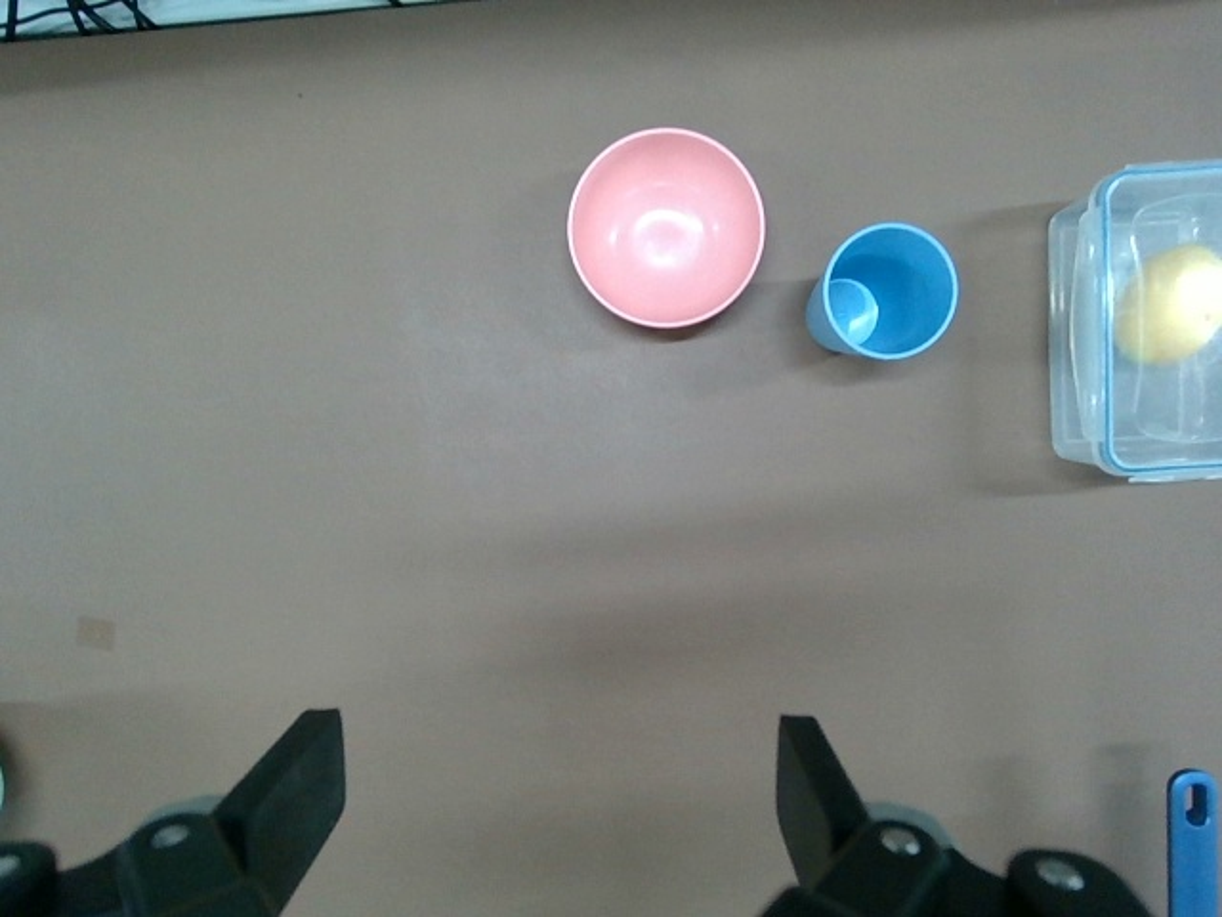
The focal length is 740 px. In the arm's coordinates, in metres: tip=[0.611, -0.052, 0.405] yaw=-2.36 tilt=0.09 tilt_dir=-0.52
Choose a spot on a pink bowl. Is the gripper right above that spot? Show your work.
Pink bowl: at (667, 228)
Where the gripper would land: (610, 524)
Offset right in the image ≈ 0.046 m
Offset up in the image ≈ 0.221 m
Image right, in the arm's axes = (cos(yaw), sin(yaw)) = (cos(-2.36), sin(-2.36)) = (-0.710, -0.704)
Image up, in the arm's axes = (-sin(yaw), cos(yaw)) = (0.704, -0.710)
Move = offset right · image right + offset up · image up = 0.046 · (-0.710, -0.704) + 0.221 · (0.704, -0.710) = (0.123, -0.189) m
Goal = tip + move = (0.611, -0.052) + (0.123, -0.189) = (0.734, -0.241) m
Length of the move = √(0.123² + (-0.189)²) = 0.225 m
Lined up (within 0.02 m)? 0.225 ≥ 0.02, so no
